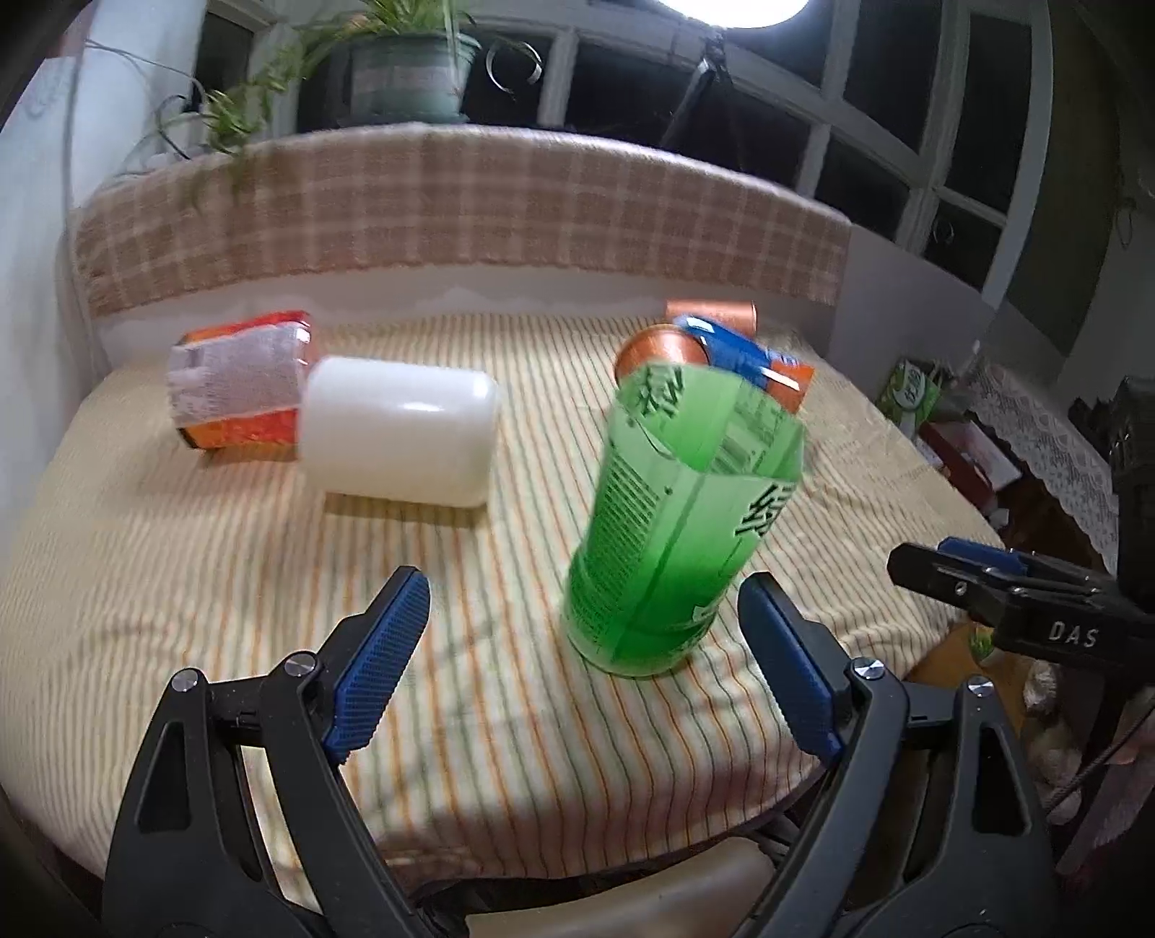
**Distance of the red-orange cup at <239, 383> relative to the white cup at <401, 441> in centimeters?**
11.7cm

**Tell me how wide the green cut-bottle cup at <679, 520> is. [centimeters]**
5.3cm

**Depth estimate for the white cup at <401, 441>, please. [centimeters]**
19.0cm

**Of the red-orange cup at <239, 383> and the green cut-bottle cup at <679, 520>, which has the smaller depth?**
the green cut-bottle cup

